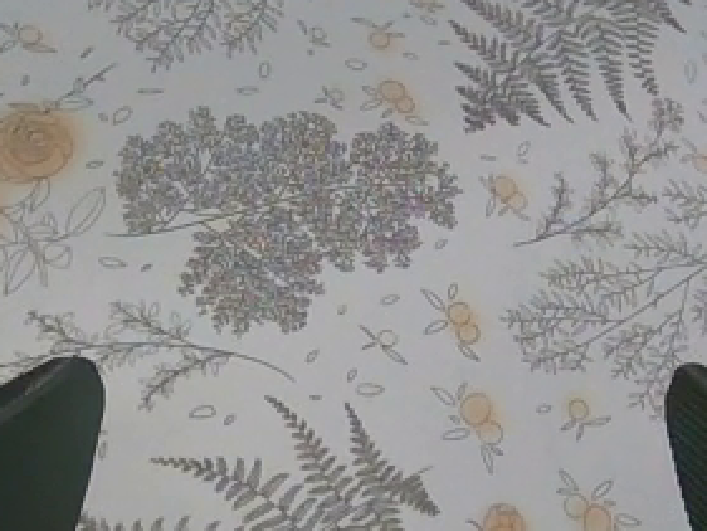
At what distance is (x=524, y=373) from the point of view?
37.1cm

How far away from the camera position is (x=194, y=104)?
369 millimetres

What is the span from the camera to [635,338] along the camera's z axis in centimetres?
39.3

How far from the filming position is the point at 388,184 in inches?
15.07

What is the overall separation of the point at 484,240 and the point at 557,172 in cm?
5.1

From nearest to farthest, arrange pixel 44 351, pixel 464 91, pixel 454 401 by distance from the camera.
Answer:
1. pixel 44 351
2. pixel 454 401
3. pixel 464 91

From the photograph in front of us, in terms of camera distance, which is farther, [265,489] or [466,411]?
[466,411]

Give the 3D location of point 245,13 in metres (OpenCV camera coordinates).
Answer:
(-0.042, -0.099, 0.390)

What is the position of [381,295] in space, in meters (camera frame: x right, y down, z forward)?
(0.010, 0.011, 0.364)

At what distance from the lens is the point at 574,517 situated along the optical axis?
0.356 m

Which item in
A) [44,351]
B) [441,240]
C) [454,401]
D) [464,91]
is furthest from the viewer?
[464,91]

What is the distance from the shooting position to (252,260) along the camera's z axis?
0.353 meters

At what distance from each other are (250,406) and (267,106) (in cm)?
11.7

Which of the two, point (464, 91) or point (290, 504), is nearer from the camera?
point (290, 504)

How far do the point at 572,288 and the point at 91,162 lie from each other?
19.0cm

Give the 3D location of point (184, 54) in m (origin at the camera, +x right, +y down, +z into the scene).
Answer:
(-0.063, -0.080, 0.375)

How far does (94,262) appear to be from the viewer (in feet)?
1.098

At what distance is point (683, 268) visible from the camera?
414 mm

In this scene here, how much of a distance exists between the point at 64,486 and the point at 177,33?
0.270m

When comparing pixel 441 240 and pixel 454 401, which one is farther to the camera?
pixel 441 240

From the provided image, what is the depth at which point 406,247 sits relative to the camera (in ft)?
1.229

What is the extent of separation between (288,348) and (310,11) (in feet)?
0.469
